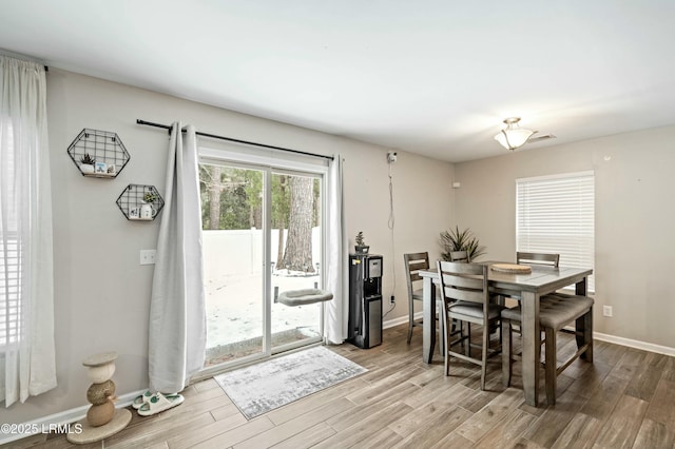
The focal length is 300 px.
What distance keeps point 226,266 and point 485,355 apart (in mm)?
2569

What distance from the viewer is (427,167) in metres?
4.98

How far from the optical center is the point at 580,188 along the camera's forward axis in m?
4.02

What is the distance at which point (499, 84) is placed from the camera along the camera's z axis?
2457 mm

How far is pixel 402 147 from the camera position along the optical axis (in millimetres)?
4410

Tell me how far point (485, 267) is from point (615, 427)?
53.0 inches

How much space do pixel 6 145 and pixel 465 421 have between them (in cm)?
368

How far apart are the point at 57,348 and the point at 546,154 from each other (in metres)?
5.76

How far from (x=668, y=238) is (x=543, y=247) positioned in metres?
1.24

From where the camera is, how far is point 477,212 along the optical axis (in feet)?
16.7

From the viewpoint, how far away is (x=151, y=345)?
2.46 meters

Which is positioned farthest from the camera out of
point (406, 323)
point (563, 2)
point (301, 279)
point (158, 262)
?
point (406, 323)

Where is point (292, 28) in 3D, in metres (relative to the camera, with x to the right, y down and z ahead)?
(-0.27, -1.16, 1.78)

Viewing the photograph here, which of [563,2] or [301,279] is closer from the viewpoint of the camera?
[563,2]

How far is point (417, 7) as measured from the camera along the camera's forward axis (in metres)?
1.59

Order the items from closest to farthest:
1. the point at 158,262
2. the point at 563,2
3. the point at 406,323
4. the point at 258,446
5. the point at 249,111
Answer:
the point at 563,2 < the point at 258,446 < the point at 158,262 < the point at 249,111 < the point at 406,323

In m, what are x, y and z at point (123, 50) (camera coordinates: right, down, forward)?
(-1.40, -1.14, 1.97)

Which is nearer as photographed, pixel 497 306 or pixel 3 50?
pixel 3 50

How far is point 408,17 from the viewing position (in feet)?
5.48

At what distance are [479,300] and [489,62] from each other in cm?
187

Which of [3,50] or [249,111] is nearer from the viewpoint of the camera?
[3,50]

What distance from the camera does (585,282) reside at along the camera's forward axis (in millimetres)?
3324

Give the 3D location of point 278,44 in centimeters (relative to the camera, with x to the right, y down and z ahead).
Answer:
(-38, -116, 194)
